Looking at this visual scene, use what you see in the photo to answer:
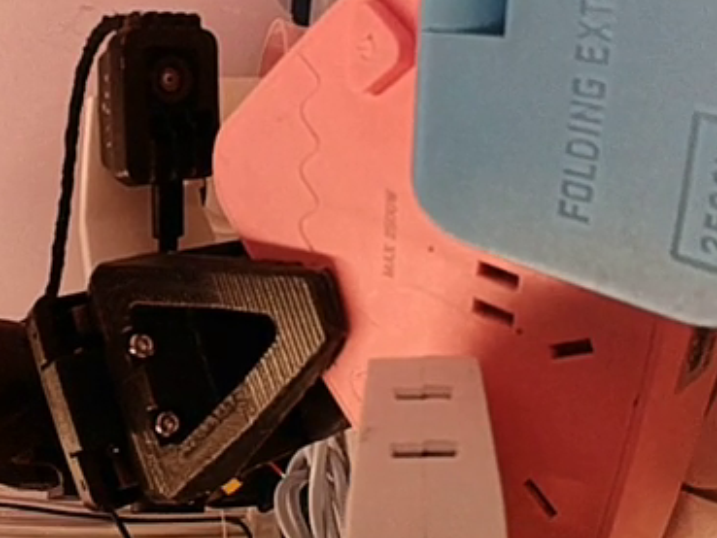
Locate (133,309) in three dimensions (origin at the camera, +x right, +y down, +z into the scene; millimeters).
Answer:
(-58, 10, 163)

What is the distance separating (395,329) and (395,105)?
0.040m

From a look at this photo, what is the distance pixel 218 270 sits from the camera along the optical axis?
0.478 ft

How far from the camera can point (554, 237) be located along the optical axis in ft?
0.227

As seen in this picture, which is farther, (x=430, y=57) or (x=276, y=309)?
(x=276, y=309)

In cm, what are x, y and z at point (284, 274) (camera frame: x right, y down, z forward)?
(-1.5, 0.1, 13.3)

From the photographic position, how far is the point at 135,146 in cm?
19.2

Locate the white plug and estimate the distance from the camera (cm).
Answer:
[414, 533], 6.8 cm

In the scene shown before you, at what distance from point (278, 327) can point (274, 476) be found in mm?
369

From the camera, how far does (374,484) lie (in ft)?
0.240

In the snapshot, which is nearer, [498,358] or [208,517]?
[498,358]

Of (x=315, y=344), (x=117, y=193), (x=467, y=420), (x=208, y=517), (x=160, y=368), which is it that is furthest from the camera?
(x=208, y=517)

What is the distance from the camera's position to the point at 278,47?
19.32 inches

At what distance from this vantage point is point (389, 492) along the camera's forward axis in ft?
0.236

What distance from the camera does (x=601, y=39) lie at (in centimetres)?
6.0

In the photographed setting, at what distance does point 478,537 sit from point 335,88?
8.1 centimetres

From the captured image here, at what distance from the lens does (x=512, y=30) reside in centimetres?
6.7

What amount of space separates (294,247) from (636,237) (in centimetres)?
8.5
